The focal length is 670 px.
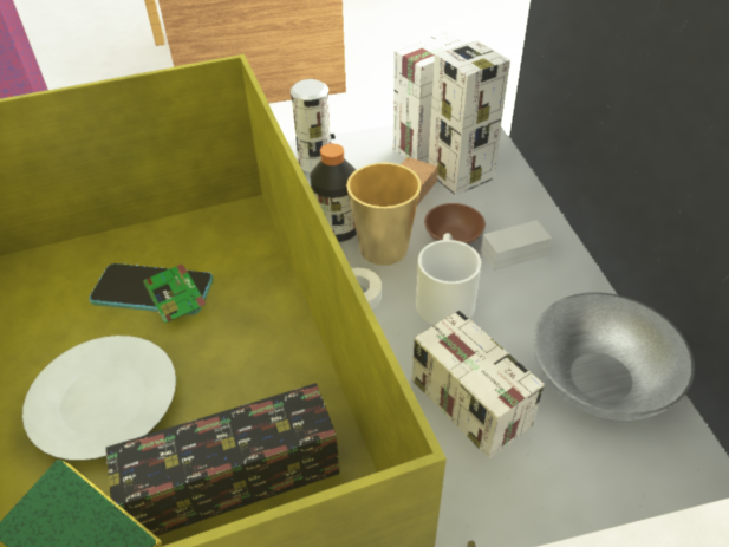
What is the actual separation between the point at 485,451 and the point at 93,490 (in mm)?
370

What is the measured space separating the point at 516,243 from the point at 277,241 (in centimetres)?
32.0

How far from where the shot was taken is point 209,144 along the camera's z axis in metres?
0.908

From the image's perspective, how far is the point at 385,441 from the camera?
1.941ft

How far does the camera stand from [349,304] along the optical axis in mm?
589

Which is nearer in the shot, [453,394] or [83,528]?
[83,528]

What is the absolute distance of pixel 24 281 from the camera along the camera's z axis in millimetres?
876

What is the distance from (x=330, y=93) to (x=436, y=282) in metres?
2.100

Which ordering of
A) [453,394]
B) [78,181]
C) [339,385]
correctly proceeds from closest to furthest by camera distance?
[453,394]
[339,385]
[78,181]

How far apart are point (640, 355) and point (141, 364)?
0.567 meters

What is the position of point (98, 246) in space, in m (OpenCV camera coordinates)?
(-0.363, -0.037, 0.921)

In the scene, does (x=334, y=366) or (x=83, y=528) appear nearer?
(x=83, y=528)

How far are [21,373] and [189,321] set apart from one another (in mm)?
194

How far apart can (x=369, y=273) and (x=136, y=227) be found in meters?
0.346

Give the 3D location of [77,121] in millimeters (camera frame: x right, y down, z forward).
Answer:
(-350, -186, 823)

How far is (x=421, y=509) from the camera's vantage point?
48.7 cm

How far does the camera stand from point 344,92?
2.730m

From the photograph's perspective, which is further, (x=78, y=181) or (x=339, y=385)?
(x=78, y=181)

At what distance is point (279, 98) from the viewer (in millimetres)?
2681

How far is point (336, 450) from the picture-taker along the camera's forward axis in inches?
25.32

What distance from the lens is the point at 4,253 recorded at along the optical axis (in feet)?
2.988

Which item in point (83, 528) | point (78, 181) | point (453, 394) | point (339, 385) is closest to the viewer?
point (83, 528)

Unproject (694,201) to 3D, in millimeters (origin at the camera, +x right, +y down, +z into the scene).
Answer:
(361, -79, 739)
